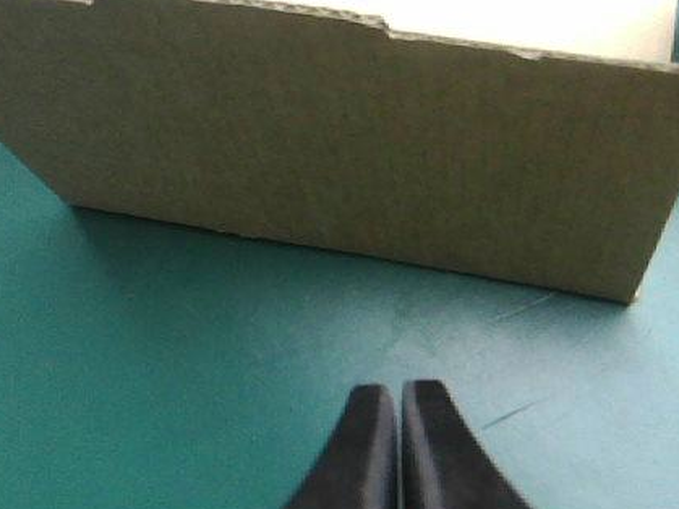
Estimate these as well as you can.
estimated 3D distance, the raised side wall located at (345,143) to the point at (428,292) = 6.4 cm
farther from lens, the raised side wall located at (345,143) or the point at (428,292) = the point at (428,292)
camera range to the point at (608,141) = 15.5 cm
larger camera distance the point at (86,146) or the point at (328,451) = the point at (86,146)
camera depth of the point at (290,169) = 20.0 cm
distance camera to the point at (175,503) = 22.2 cm
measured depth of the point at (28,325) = 24.9 cm
